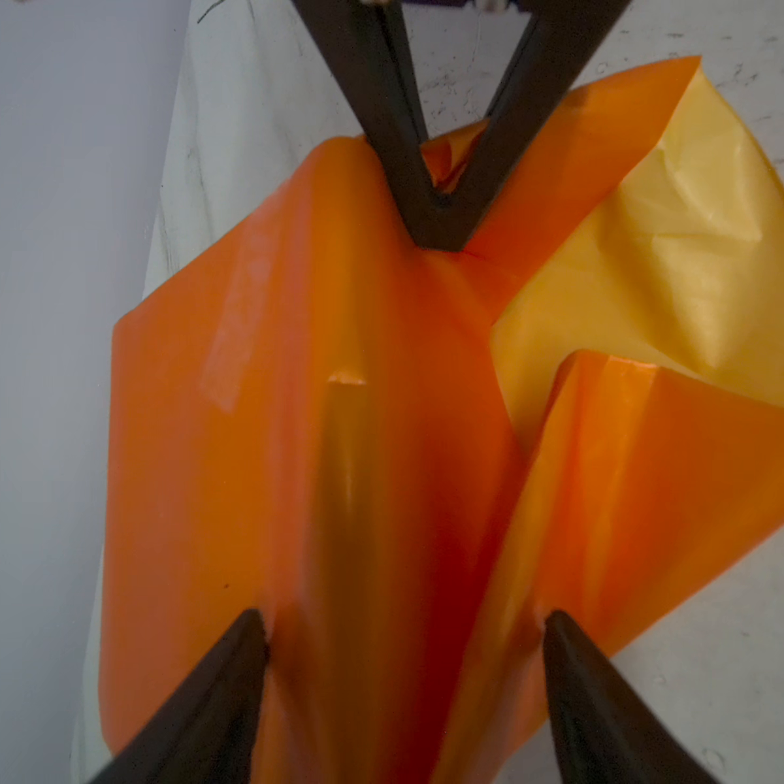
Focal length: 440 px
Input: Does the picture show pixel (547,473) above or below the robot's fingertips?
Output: above
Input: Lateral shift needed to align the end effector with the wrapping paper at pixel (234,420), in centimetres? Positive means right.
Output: -4.6
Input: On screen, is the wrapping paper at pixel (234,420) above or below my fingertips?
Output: above
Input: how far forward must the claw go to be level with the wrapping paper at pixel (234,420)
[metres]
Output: 0.038
